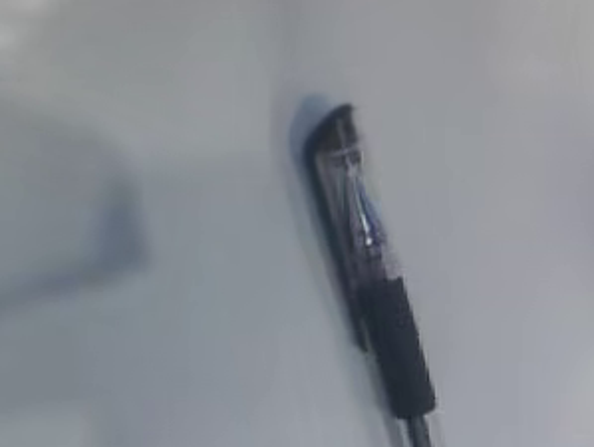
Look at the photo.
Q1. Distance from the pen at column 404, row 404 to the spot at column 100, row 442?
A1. Around 6.3 cm, point to point.

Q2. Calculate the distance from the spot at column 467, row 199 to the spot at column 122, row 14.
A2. Best guess: 8.5 cm.

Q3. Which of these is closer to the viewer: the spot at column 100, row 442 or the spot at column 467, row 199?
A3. The spot at column 100, row 442.

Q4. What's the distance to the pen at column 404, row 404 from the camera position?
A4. Maybe 20.4 cm.

